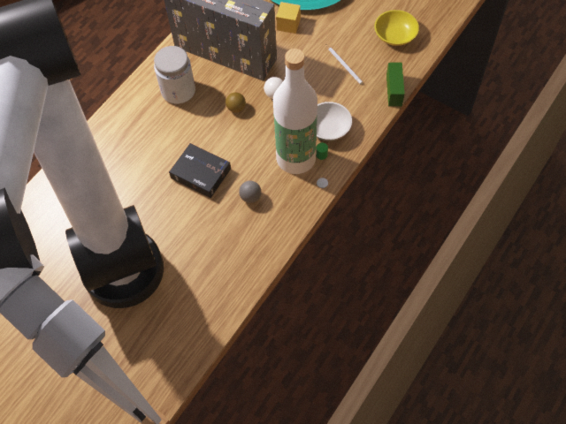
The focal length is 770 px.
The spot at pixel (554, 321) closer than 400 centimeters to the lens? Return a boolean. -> true
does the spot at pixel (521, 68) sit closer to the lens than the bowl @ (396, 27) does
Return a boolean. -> false
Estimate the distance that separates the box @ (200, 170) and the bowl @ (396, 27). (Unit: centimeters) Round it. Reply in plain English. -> I'd say 53 centimeters.
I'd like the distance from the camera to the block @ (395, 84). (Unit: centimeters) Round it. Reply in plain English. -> About 150 centimeters from the camera.
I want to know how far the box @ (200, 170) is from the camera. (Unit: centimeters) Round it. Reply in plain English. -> The box @ (200, 170) sits about 143 centimeters away.
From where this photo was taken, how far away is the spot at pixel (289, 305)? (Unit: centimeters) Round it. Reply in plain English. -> Somewhere near 202 centimeters.
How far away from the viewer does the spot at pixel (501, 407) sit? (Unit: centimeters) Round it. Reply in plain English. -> Somewhere near 188 centimeters.
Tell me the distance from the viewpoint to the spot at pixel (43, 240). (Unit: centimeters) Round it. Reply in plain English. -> 140 centimeters or so.
